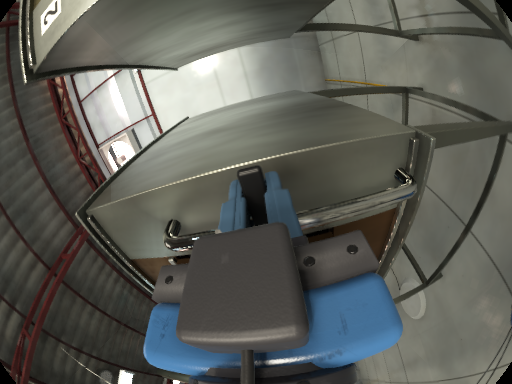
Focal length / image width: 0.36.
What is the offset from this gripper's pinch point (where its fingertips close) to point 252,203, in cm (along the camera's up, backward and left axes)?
(-1.1, 2.0, 0.4)

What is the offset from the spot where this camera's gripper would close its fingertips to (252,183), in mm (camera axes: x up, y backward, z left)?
(3, 30, 3)

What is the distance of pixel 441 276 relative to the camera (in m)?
0.78

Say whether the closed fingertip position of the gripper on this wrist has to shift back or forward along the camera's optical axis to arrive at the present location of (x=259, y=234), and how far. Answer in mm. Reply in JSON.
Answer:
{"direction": "back", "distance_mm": 105}

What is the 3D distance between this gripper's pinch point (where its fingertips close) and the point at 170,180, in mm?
145

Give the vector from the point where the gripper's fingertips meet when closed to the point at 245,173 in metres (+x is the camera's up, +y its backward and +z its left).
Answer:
(0.010, 0.034, 0.008)

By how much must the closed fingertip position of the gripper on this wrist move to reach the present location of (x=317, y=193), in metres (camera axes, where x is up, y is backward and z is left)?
(-0.005, -0.092, -0.085)

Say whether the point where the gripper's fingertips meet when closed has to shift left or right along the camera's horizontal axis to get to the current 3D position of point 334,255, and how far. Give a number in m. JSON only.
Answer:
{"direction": "right", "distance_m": 0.029}

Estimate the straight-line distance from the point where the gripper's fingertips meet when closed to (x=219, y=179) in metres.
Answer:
0.09

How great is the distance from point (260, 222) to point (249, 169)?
48mm

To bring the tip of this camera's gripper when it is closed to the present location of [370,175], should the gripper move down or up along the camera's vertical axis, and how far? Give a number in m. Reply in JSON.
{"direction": "up", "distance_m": 0.022}

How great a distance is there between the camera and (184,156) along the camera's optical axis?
31.4 cm

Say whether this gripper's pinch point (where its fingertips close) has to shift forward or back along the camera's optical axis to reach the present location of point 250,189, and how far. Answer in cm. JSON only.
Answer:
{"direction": "back", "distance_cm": 2.7}

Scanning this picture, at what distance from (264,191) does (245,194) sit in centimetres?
1.4

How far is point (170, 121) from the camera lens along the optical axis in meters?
2.57

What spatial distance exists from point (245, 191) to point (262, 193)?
1.2 centimetres

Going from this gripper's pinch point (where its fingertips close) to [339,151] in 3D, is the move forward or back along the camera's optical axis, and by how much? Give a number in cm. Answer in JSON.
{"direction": "forward", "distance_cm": 5.7}

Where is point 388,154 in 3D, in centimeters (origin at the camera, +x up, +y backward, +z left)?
(5.4, -21.7, -19.2)

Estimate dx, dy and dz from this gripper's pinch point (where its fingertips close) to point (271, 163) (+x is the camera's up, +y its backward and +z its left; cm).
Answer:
(3.2, -6.4, -1.8)

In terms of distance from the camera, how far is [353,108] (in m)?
0.34
